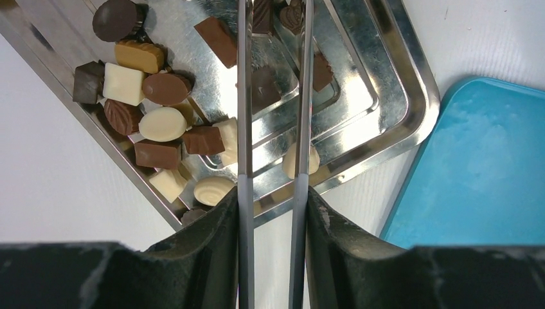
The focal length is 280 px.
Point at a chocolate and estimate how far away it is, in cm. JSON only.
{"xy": [162, 124], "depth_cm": 22.0}
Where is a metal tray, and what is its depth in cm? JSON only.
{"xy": [410, 83], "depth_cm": 21.6}
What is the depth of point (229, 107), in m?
0.232
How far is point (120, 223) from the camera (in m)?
0.278
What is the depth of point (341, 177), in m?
0.242
